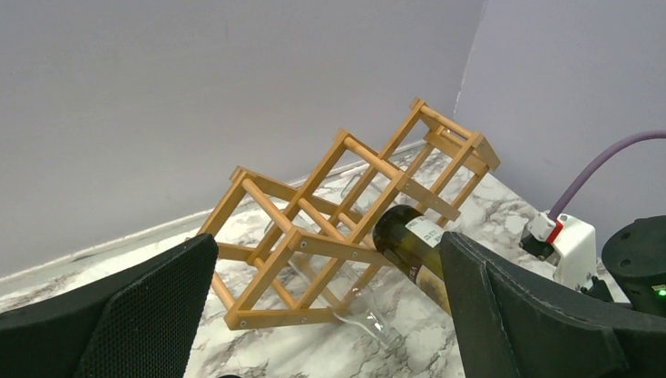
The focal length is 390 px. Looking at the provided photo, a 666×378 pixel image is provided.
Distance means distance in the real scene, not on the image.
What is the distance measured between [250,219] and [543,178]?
599 mm

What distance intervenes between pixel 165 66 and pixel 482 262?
0.552 metres

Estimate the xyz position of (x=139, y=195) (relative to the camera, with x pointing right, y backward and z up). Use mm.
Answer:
(-317, -653, -11)

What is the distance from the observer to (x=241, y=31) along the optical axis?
0.573 m

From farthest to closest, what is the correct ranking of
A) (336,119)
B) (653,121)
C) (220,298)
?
(336,119), (653,121), (220,298)

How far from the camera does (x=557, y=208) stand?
1.100 ft

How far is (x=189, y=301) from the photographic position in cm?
12.4

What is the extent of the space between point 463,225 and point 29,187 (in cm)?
69.6

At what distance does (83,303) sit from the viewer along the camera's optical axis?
0.081 meters

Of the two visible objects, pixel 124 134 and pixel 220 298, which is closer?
pixel 220 298

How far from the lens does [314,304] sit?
1.746 feet

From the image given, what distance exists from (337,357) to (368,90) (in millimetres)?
489

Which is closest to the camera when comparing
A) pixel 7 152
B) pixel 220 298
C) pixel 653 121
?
pixel 220 298

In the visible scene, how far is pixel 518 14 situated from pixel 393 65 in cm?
25.7

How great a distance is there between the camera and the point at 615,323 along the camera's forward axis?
62 millimetres

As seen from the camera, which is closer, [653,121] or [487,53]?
[653,121]

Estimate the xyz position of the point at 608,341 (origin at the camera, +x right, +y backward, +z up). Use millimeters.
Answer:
(41, -56, -23)

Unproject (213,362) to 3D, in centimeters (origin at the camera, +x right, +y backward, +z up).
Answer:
(-15.9, -52.7, -23.1)

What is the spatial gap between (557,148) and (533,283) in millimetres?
774

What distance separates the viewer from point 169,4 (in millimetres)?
503

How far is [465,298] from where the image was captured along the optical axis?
12.0 centimetres

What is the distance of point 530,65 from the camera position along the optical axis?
0.751 m

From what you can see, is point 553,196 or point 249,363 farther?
point 553,196
